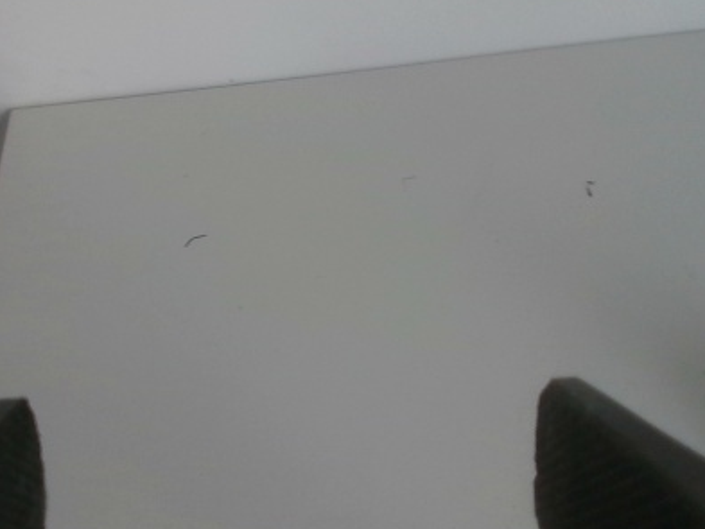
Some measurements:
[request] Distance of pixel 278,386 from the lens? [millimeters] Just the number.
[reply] 458
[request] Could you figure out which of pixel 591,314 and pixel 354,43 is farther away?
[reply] pixel 354,43
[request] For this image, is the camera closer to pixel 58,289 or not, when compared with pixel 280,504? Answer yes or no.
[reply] No
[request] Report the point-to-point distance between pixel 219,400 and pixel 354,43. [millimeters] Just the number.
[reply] 295
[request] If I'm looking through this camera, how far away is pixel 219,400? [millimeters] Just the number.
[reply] 453
